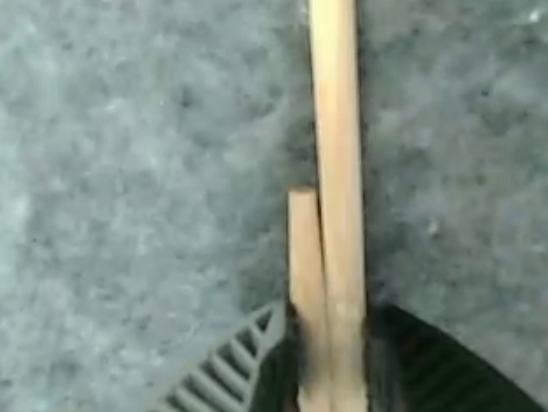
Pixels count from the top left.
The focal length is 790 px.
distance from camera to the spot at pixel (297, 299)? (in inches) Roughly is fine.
about 4 in
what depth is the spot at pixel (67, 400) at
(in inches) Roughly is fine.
about 5 in
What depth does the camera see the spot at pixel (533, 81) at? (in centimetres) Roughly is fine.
about 10 cm
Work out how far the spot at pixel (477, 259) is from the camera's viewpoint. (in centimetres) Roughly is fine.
about 11 cm
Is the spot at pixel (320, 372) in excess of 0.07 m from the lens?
yes
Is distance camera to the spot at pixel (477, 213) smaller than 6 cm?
no
